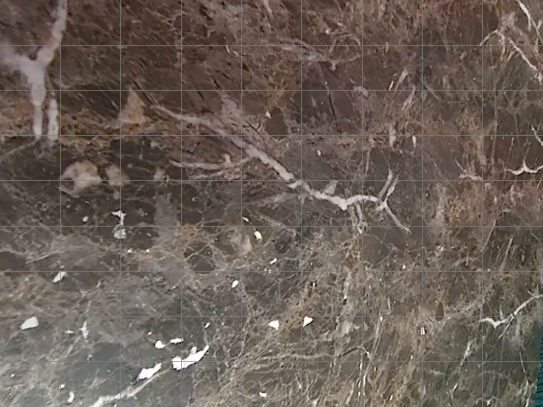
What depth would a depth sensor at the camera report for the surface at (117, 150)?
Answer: 9.7 inches
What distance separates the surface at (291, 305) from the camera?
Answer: 12.7 inches
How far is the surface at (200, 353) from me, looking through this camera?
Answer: 11.2 inches
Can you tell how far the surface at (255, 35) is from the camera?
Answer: 11.5 inches
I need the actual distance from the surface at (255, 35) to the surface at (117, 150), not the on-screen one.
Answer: 3.9 inches
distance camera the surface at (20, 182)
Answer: 8.8 inches
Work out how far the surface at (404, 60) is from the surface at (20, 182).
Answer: 10.7 inches
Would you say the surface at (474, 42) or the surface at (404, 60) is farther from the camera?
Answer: The surface at (474, 42)
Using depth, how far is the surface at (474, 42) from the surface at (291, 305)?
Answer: 11.6 inches
